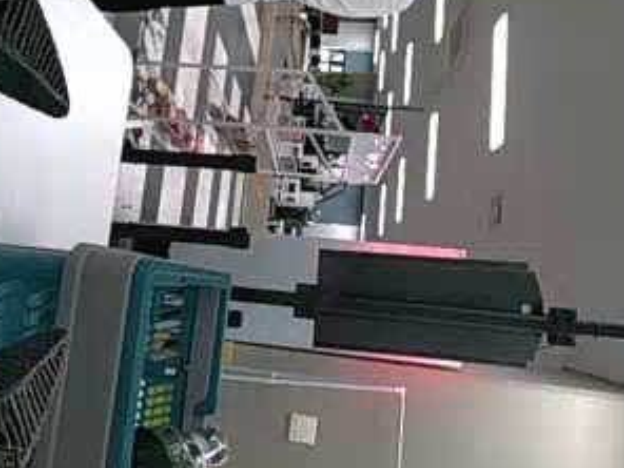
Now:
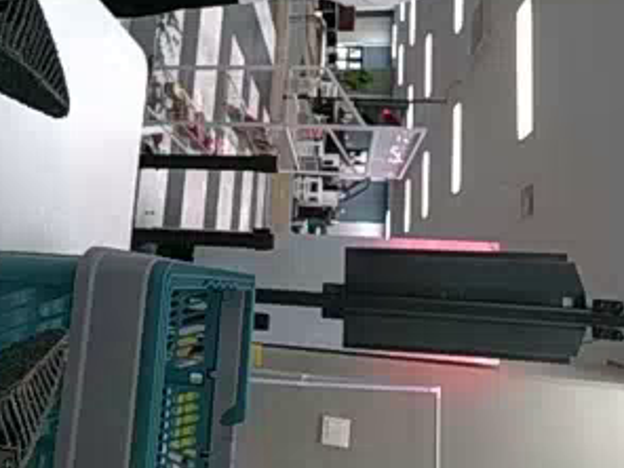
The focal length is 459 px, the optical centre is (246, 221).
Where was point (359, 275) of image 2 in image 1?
[331, 276]
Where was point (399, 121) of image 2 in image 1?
[378, 126]
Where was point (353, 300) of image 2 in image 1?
[324, 301]
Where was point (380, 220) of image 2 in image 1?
[355, 222]
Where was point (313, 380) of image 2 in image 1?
[281, 378]
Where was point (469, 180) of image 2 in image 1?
[442, 186]
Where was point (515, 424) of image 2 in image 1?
[474, 425]
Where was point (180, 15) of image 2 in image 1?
[165, 12]
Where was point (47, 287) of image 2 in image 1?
[35, 280]
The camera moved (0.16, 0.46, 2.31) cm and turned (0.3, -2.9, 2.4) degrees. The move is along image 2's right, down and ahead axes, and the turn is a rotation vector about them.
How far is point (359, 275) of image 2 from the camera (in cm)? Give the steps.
In image 1: (331, 276)
Lens distortion: small
Corrected for the turn = (331, 276) rotated by (-0.3, 2.9, -2.4) degrees = (358, 275)
Shift in x = 358 − 359 = -1 px, too small to triangulate
Estimated depth ≈ 149.2 cm
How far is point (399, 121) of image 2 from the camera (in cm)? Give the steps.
In image 1: (378, 126)
Lens distortion: small
Corrected for the turn = (378, 126) rotated by (-0.3, 2.9, -2.4) degrees = (399, 121)
Shift in x = 399 − 399 = 0 px, too small to triangulate
Estimated depth ≈ 604.3 cm
